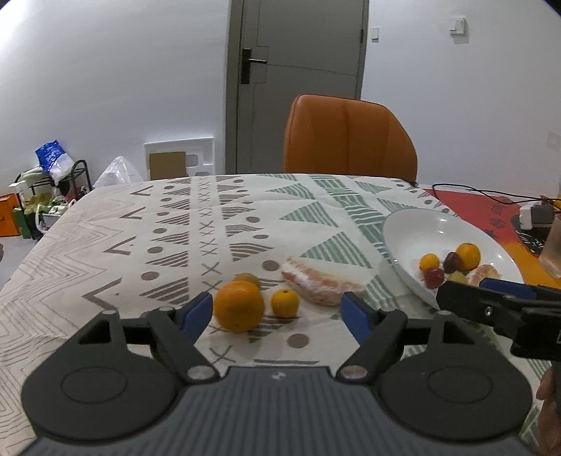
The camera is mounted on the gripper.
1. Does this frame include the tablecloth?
Yes.
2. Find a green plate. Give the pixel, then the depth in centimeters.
I can't tell, because I don't see any green plate.
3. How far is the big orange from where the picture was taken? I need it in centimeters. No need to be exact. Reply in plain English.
Maybe 18 cm.
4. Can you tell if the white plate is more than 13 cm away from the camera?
Yes.
